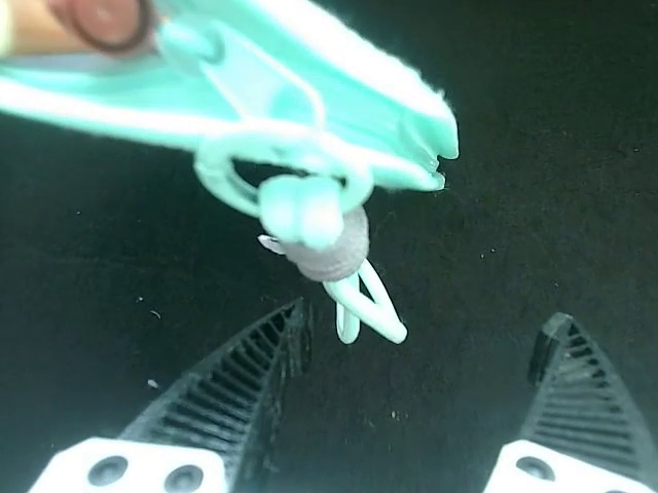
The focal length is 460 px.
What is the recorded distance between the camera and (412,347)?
0.242 metres

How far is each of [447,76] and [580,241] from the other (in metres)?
0.121

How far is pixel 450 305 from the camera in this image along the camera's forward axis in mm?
245

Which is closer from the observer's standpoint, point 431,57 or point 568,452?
point 568,452

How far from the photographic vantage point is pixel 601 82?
26.3 centimetres

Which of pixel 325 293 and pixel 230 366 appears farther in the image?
pixel 325 293

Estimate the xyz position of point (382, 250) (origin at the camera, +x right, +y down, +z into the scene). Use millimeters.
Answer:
(24, 2, 256)

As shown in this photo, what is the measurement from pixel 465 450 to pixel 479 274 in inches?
3.46

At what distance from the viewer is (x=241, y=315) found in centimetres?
25.9

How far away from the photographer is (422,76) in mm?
278

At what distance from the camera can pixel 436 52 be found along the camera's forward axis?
0.281 meters

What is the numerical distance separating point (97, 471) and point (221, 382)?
0.029 meters

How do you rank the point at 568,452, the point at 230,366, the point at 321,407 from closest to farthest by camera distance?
1. the point at 568,452
2. the point at 230,366
3. the point at 321,407

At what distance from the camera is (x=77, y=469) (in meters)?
0.072

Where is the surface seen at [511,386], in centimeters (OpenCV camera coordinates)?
(8.5, 7.0, 23.2)

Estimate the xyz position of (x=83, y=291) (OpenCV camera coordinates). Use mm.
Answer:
(-152, 26, 275)

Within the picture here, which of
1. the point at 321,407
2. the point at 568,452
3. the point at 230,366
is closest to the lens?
the point at 568,452

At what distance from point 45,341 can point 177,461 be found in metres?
0.246

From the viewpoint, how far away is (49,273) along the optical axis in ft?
0.920

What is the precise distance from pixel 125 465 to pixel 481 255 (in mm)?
209

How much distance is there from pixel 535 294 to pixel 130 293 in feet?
0.739

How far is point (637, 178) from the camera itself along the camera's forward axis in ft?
0.813

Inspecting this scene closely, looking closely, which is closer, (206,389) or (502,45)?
(206,389)
